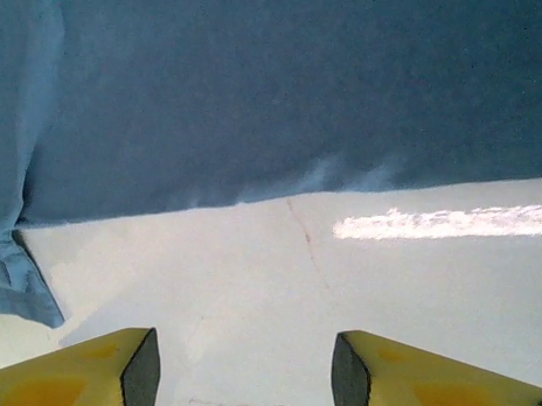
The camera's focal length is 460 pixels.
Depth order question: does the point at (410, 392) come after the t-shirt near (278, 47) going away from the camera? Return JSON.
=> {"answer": false}
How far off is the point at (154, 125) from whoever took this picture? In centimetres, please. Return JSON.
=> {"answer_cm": 19.6}
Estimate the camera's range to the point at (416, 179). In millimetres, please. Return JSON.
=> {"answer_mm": 145}
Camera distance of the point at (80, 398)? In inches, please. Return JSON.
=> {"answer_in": 2.6}
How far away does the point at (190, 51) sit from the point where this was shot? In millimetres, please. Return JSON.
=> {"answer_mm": 166}
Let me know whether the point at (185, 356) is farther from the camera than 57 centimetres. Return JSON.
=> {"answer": false}
